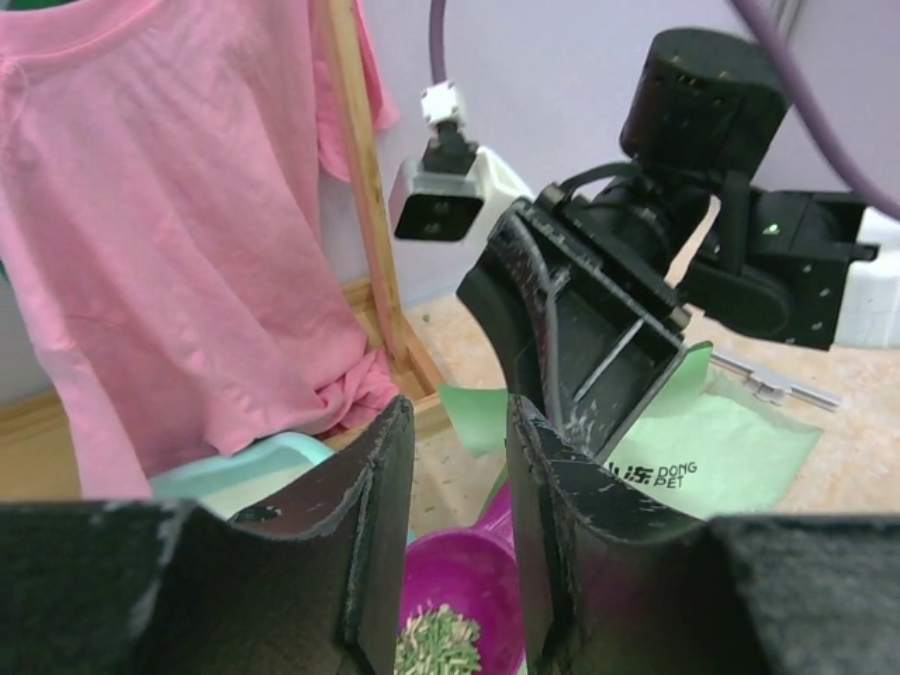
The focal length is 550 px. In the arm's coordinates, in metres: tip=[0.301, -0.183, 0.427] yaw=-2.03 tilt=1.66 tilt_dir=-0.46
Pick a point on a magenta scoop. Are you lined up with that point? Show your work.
Magenta scoop: pixel (464, 568)
Spot straight below the gripper: (470, 526)
Gap right in the image ≈ -0.002 m
Gap up in the image ≈ -0.009 m
Image right, in the arm's axes = (cos(yaw), sin(yaw)) = (cos(-2.03), sin(-2.03)) = (-0.443, -0.896)
Image up, in the arm's axes = (-sin(yaw), cos(yaw)) = (0.896, -0.443)
Move = gap right * image right + gap up * image up = -0.002 * (-0.443, -0.896) + (-0.009) * (0.896, -0.443) = (-0.007, 0.006) m
Goal = tip + move = (0.301, -0.183) + (-0.007, 0.006) = (0.294, -0.177) m
Length of the move = sqrt((-0.007)^2 + 0.006^2) = 0.009 m
Lined up (within 0.02 m)? 0.009 < 0.02, so yes
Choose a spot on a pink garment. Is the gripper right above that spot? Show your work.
Pink garment: pixel (170, 125)
Spot straight below the gripper: (470, 526)
Gap right in the image ≈ -0.177 m
Gap up in the image ≈ 0.230 m
Image right, in the arm's axes = (cos(yaw), sin(yaw)) = (cos(-2.03), sin(-2.03)) = (-0.443, -0.896)
Image up, in the arm's axes = (-sin(yaw), cos(yaw)) = (0.896, -0.443)
Move = gap right * image right + gap up * image up = -0.177 * (-0.443, -0.896) + 0.230 * (0.896, -0.443) = (0.284, 0.057) m
Goal = tip + move = (0.301, -0.183) + (0.284, 0.057) = (0.585, -0.126) m
Length of the move = sqrt(0.284^2 + 0.057^2) = 0.290 m
Lined up (within 0.02 m)? 0.290 >= 0.02, so no
